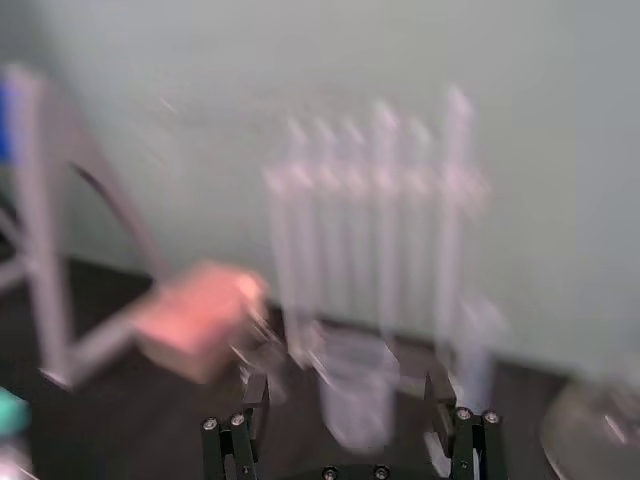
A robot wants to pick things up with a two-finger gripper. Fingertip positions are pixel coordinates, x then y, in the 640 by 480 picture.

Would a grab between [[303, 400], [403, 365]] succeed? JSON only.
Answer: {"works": true}

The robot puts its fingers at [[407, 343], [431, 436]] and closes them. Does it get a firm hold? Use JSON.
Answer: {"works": false, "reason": "misses"}

